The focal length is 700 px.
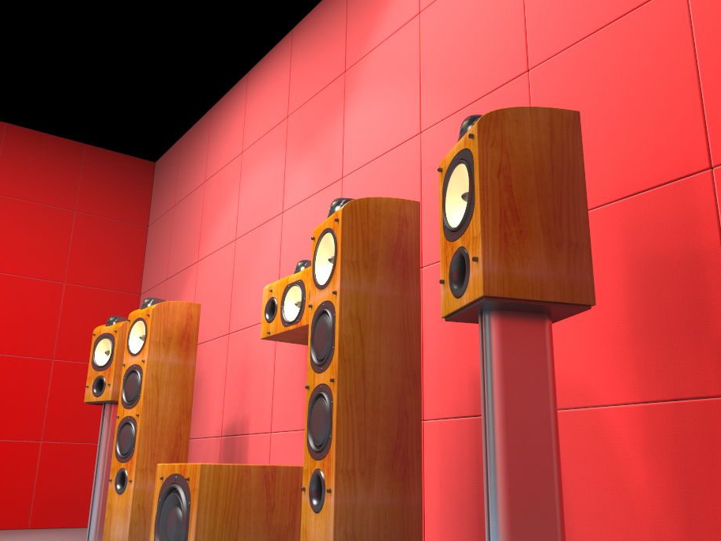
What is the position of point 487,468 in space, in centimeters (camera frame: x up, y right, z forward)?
(-36, 23, 127)

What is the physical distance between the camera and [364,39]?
9.60ft

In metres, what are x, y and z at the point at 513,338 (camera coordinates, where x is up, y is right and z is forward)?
(-0.13, 0.29, 1.32)

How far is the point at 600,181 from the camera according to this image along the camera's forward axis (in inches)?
70.8

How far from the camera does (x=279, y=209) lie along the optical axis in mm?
3303

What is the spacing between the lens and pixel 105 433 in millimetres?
3257

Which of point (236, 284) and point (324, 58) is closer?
point (324, 58)

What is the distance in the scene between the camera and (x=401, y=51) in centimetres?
268

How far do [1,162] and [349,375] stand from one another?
3.76 meters

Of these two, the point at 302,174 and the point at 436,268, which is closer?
the point at 436,268

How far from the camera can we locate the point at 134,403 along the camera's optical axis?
9.31ft

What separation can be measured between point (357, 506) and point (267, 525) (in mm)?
630

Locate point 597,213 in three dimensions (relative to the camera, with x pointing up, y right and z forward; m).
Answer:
(0.15, 0.61, 1.79)

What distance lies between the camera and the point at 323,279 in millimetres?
1843

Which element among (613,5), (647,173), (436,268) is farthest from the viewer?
(436,268)

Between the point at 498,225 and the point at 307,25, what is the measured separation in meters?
2.44

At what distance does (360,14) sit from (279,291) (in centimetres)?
127

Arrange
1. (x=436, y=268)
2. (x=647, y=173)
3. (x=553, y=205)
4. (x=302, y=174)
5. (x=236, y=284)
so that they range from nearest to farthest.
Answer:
(x=553, y=205), (x=647, y=173), (x=436, y=268), (x=302, y=174), (x=236, y=284)

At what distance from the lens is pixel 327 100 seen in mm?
3101

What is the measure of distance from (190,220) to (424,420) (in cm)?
253

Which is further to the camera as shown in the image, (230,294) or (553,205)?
(230,294)

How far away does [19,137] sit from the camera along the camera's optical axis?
4.60 m

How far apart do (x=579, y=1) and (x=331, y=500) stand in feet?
4.91
